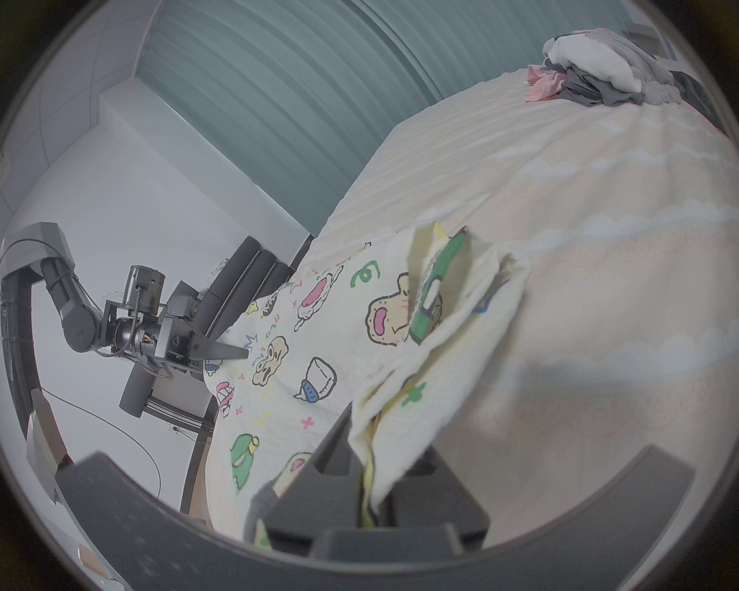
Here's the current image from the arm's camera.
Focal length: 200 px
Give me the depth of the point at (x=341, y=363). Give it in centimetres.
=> 10.0 cm.
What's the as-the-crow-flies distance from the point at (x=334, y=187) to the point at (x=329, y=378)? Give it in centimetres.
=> 181.1 cm.
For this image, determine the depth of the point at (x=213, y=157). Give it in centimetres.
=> 125.6 cm.
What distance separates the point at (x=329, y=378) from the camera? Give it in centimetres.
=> 10.2 cm.
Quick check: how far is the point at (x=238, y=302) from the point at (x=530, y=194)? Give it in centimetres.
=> 174.4 cm.
